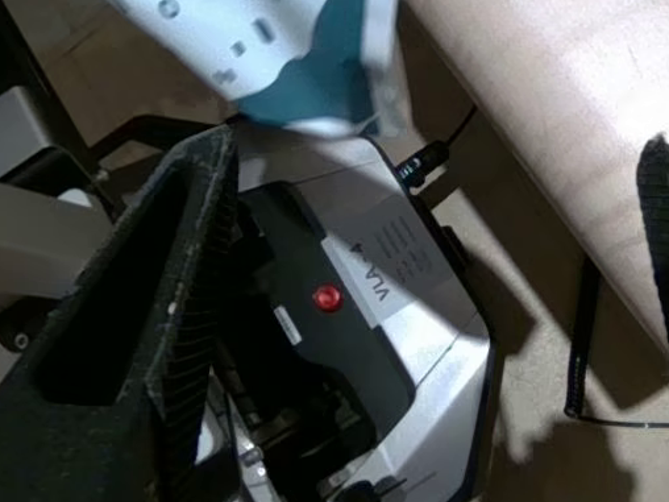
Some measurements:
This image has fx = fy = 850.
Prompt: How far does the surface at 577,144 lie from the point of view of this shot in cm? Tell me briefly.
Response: Roughly 30.6 cm.

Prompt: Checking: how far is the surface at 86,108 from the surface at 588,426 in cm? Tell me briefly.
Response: Just about 81.6 cm.

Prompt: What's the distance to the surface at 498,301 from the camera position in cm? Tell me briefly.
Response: I'd say 104.9 cm.

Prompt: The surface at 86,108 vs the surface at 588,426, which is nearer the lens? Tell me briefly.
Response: The surface at 588,426 is in front.

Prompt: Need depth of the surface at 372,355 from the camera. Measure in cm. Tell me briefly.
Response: Maybe 83.6 cm.

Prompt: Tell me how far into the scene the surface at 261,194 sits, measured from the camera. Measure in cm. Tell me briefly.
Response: Approximately 88.5 cm.

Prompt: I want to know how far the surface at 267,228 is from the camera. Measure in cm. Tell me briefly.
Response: Close to 88.2 cm.

